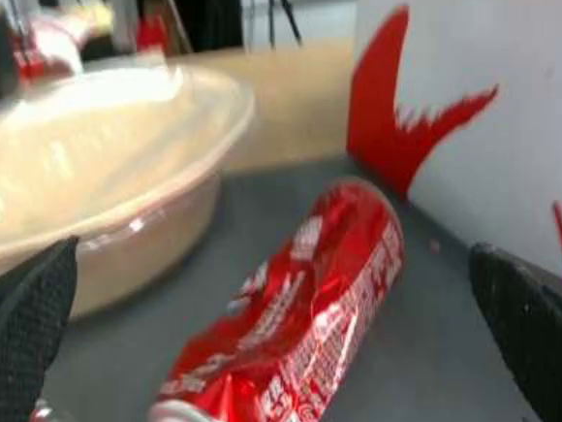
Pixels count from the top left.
[INFO] the surface at (418, 307) observed depth: 265 millimetres
[INFO] the surface at (270, 163) observed depth: 379 millimetres
[INFO] the surface at (131, 339) observed depth: 253 millimetres
[INFO] the surface at (421, 204) observed depth: 310 millimetres
[INFO] the surface at (315, 25) observed depth: 2284 millimetres
[INFO] the surface at (451, 307) observed depth: 264 millimetres
[INFO] camera depth of the surface at (414, 37): 277 millimetres
[INFO] range the surface at (315, 25) to the surface at (451, 307): 2136 millimetres
